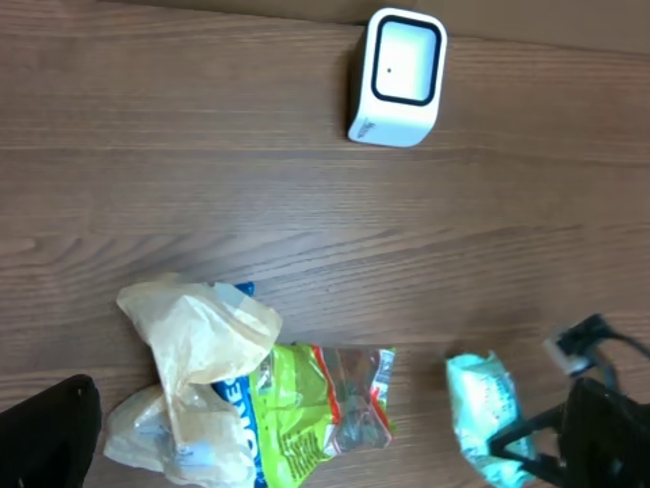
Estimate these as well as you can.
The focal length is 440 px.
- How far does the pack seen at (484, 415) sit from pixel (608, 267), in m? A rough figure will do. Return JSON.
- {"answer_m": 0.33}
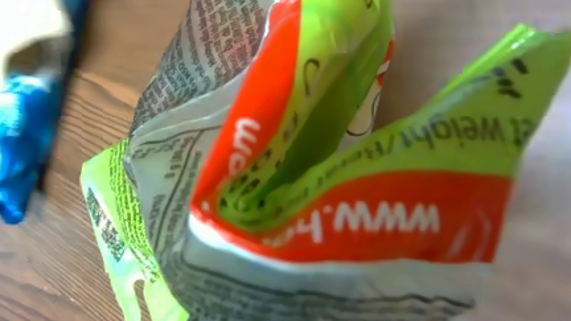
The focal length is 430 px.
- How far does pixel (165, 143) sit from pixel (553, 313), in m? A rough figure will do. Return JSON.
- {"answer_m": 0.17}
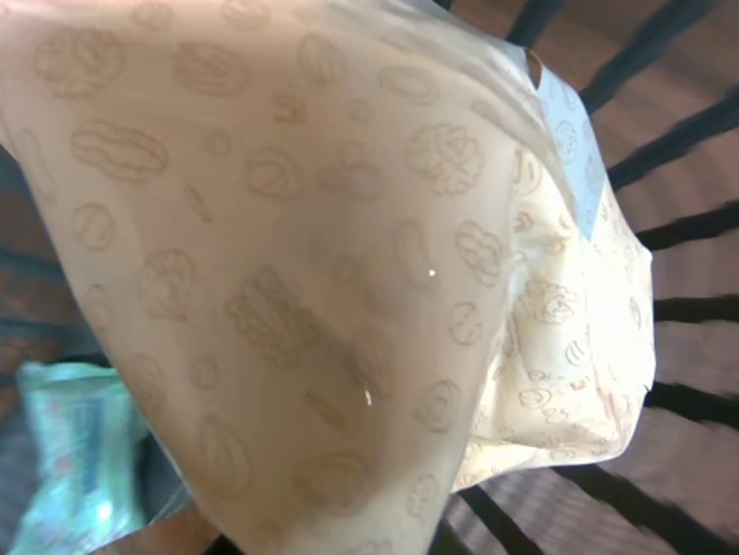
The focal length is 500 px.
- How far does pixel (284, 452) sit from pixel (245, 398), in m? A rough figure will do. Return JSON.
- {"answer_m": 0.01}
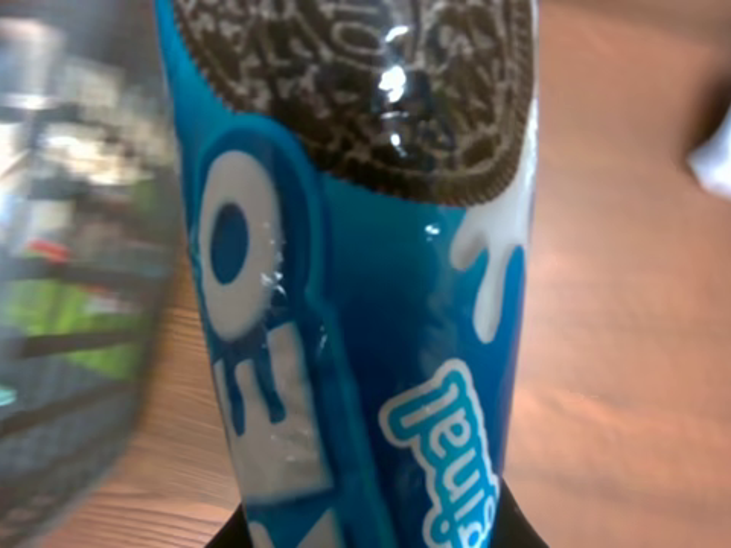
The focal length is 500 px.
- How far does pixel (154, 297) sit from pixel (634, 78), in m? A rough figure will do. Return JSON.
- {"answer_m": 0.49}
